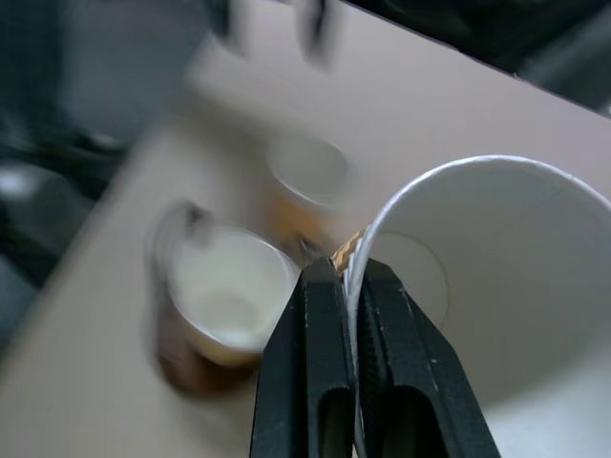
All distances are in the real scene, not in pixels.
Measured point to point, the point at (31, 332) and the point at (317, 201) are 23.2cm apart.
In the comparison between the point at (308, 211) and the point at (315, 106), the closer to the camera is the point at (308, 211).
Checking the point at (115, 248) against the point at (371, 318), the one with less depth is the point at (371, 318).
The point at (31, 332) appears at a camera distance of 26.6cm.
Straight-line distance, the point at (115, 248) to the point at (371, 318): 29.7cm.
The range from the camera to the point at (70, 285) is 28.8cm.
